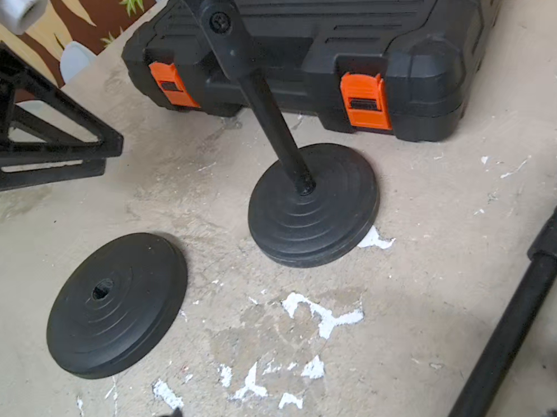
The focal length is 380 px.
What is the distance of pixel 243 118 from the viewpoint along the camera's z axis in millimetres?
433

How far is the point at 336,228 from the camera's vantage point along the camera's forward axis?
27.8cm

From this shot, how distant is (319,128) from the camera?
0.375 m

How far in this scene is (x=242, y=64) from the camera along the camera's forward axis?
21.8 cm

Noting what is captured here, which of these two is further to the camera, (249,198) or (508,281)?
(249,198)

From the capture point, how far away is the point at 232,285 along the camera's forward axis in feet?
1.013

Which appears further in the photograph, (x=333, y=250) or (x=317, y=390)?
(x=333, y=250)

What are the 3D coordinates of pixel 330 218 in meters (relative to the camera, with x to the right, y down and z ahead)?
(0.041, 0.007, 0.282)

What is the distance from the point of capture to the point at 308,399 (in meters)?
0.234

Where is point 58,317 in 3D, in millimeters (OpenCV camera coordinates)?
(-169, 82, 338)

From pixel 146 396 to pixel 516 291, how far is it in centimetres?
25.7

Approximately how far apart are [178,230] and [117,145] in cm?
10.0

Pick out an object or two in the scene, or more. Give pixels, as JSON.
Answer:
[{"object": "ring clip", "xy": [511, 316]}]

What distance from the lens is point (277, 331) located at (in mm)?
270

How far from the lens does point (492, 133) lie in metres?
0.290

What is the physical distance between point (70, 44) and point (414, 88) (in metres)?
0.630

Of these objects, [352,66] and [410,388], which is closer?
[410,388]

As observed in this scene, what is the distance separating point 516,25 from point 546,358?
319mm
